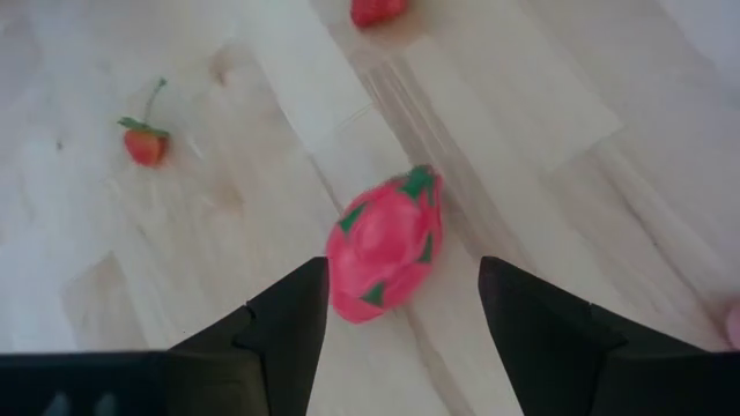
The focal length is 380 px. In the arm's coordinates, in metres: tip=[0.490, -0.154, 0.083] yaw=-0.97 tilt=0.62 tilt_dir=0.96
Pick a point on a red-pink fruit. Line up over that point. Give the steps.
Red-pink fruit: at (385, 243)
Where the gripper would land: (426, 282)
Offset right in the image ≈ -0.014 m
Offset up in the image ≈ 0.015 m
Image right, in the arm's axes = (cos(yaw), sin(yaw)) = (cos(-0.97), sin(-0.97)) = (0.565, -0.825)
Image up, in the arm's axes = (-sin(yaw), cos(yaw)) = (0.825, 0.565)
Move = offset right · image right + offset up · image up = -0.014 · (0.565, -0.825) + 0.015 · (0.825, 0.565) = (0.004, 0.020) m
New position = tip + move = (0.490, -0.154) + (0.004, 0.020) = (0.494, -0.134) m
Distance to move = √(0.004² + 0.020²) = 0.02040 m
Lined up to begin with (within 0.02 m)? 0.02040 ≥ 0.02, so no
